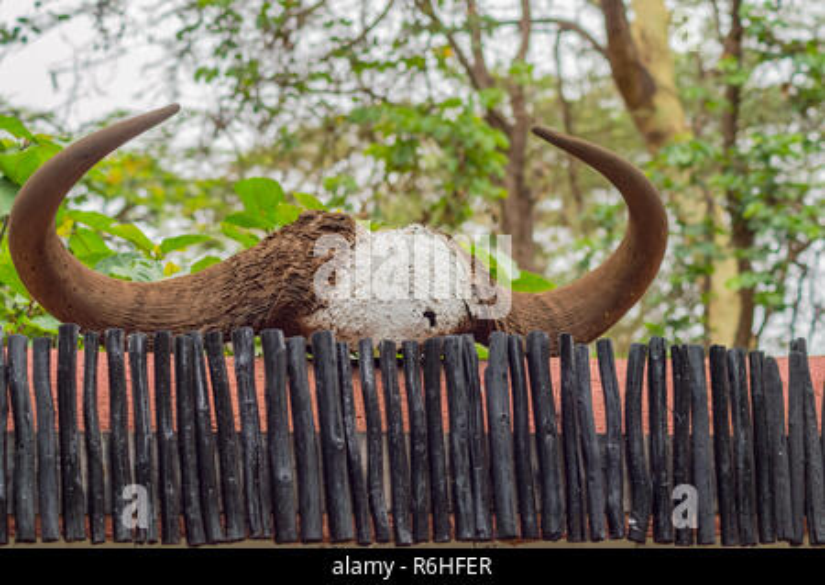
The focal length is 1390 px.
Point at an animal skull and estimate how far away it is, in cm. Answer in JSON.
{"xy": [323, 275], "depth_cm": 195.5}
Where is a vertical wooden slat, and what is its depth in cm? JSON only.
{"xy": [70, 435], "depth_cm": 180.3}
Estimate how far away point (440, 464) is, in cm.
183.4
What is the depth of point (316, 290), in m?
1.96
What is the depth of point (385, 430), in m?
1.87
